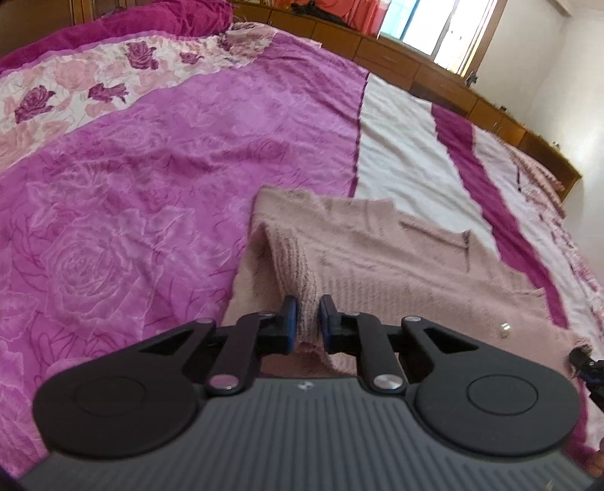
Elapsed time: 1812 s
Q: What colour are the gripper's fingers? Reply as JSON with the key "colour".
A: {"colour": "black"}
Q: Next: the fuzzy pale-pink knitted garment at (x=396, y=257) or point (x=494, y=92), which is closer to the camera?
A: The fuzzy pale-pink knitted garment at (x=396, y=257)
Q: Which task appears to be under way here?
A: Folding a garment
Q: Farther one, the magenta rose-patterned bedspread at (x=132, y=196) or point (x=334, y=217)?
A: Point (x=334, y=217)
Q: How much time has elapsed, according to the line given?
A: 1812 s
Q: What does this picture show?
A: A black two-fingered gripper is over a pale pink knitted garment lying on a bed with a patterned purple, white and magenta cover.
